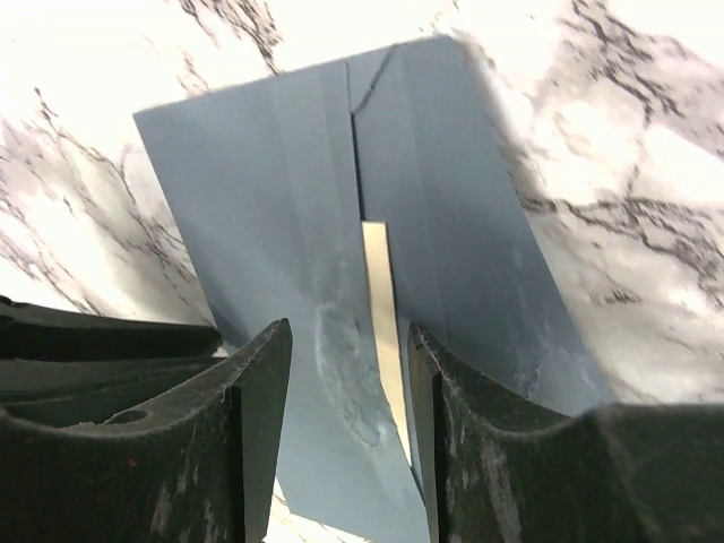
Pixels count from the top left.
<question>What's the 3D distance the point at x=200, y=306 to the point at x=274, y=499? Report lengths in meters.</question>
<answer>roughly 0.13m</answer>
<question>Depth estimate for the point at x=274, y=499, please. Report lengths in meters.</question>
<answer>roughly 0.26m</answer>
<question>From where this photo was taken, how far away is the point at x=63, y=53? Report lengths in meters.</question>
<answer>roughly 0.17m</answer>
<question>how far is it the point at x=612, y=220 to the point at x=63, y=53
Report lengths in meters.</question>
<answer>roughly 0.21m</answer>
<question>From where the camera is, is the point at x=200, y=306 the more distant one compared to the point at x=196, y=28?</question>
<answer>yes</answer>
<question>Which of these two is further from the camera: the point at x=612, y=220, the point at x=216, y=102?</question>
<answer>the point at x=216, y=102</answer>
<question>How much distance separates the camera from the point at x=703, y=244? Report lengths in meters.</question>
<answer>roughly 0.10m</answer>
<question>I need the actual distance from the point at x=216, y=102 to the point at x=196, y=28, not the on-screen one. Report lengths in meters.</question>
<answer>roughly 0.02m</answer>
